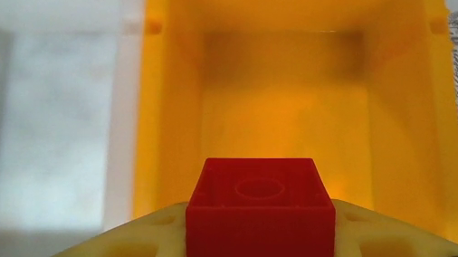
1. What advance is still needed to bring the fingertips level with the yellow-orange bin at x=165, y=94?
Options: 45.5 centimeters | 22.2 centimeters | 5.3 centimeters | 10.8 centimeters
5.3 centimeters
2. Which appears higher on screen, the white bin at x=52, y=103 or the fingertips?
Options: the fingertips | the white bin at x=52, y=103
the white bin at x=52, y=103
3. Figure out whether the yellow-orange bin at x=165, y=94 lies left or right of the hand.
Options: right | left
left
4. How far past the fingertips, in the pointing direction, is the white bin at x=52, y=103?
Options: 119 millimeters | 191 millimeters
119 millimeters
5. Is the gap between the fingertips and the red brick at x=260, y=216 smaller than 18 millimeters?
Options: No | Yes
No
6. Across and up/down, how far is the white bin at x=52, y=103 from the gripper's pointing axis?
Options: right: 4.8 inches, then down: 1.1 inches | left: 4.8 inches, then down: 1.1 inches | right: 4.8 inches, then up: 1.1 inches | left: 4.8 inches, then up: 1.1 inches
left: 4.8 inches, then down: 1.1 inches
